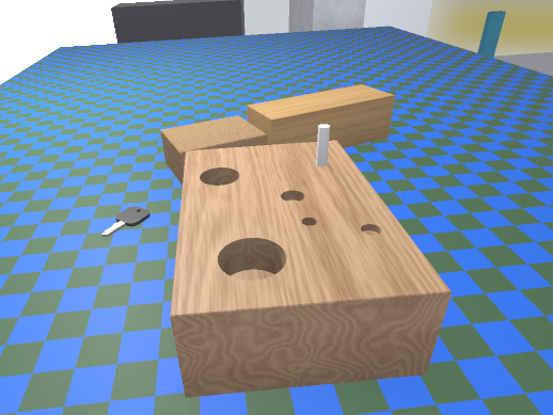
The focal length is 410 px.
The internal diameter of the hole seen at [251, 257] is 1.4 inches.
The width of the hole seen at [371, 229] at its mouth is 0.4 inches.
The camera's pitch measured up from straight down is 59 deg.
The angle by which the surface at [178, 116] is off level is 0 deg.
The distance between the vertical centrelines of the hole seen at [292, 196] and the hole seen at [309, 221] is 1.3 inches.
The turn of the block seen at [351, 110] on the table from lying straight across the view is 29 deg.
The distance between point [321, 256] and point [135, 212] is 8.2 inches.
